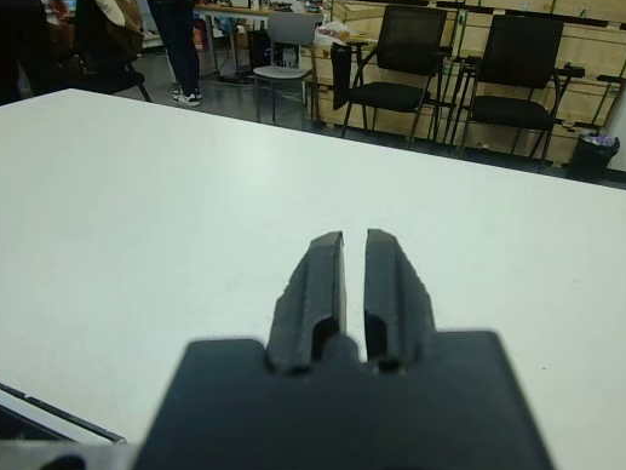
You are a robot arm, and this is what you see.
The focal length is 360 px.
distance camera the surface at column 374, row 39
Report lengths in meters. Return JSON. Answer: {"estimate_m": 2.63}
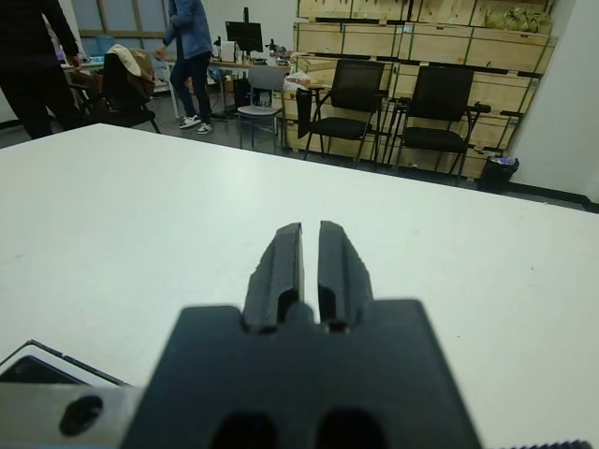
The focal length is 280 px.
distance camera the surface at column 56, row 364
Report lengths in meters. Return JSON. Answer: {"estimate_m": 0.20}
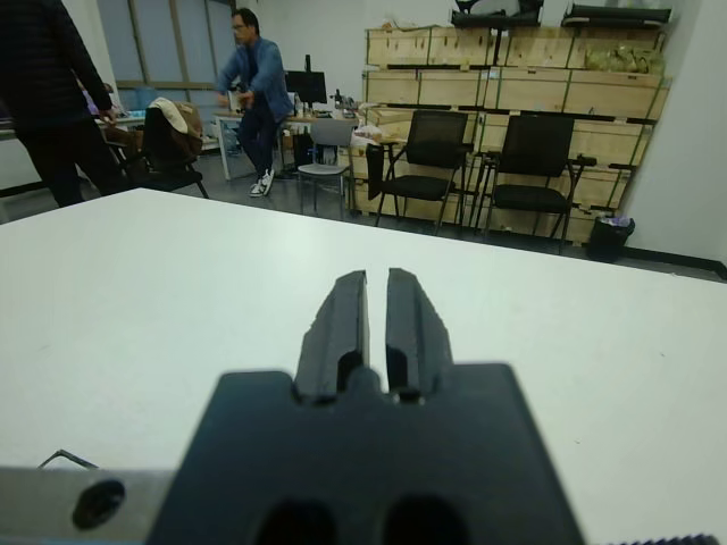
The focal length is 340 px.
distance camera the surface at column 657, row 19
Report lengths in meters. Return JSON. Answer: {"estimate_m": 1.90}
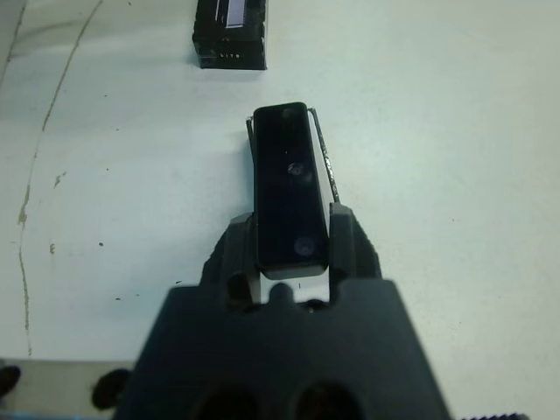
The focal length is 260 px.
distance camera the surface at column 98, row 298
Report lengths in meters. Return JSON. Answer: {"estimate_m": 0.16}
